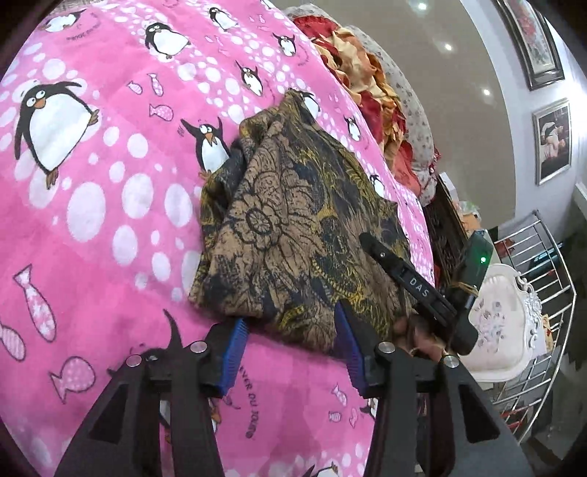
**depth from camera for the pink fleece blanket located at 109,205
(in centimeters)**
6.8cm

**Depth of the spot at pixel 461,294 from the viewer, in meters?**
0.172m

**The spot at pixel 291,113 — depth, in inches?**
8.0in

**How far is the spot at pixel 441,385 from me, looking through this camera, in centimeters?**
5.1cm

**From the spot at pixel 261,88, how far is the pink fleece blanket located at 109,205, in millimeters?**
207mm

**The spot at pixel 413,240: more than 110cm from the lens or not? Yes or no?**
no

